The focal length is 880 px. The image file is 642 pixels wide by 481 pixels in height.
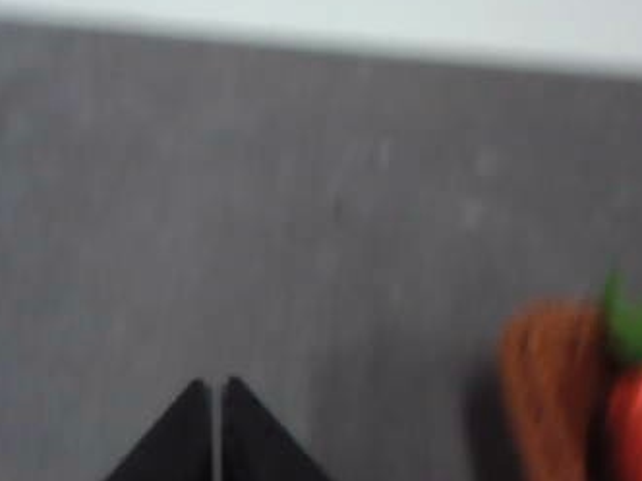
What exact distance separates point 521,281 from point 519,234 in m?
0.048

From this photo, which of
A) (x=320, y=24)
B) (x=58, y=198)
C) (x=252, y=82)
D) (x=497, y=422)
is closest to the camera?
(x=497, y=422)

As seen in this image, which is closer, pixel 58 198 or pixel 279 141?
pixel 58 198

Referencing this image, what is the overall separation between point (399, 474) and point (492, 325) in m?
0.115

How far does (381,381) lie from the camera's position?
1.309ft

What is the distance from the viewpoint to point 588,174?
0.594m

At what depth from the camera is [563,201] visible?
1.832 ft

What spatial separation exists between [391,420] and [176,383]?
0.092 metres

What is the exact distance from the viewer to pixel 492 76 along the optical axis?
2.420 ft

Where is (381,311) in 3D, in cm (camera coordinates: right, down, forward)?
(3.0, 3.5, 44.2)

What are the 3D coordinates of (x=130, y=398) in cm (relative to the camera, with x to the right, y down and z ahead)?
(-8.0, 6.7, 36.8)

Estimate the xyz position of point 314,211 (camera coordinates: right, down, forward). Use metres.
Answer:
(-0.004, -0.017, 0.516)

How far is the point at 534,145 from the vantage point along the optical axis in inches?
24.66

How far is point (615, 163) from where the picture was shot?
0.613 meters

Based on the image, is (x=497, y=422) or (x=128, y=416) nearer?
(x=128, y=416)

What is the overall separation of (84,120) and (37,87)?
0.069 m

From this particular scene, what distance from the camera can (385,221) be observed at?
0.516 meters

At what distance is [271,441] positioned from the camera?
0.107 metres

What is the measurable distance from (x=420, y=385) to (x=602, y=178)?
25.7 cm

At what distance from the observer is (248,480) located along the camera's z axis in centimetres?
9.7

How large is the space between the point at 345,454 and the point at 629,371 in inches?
4.35

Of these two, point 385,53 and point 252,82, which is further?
point 385,53

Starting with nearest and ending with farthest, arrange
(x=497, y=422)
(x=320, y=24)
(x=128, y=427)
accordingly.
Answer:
(x=128, y=427), (x=497, y=422), (x=320, y=24)
